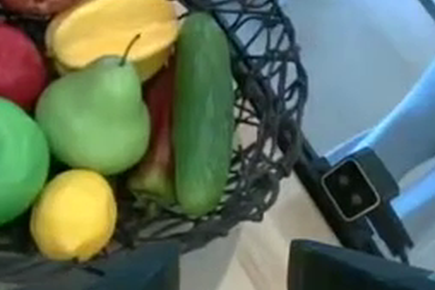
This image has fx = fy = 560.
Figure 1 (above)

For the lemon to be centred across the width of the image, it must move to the right.
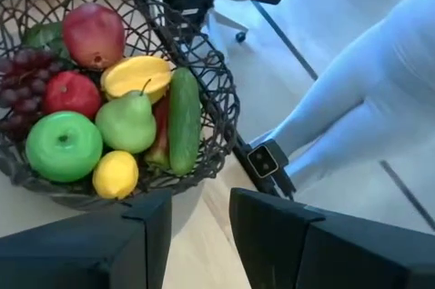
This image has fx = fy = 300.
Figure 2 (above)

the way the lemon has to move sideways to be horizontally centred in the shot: right.
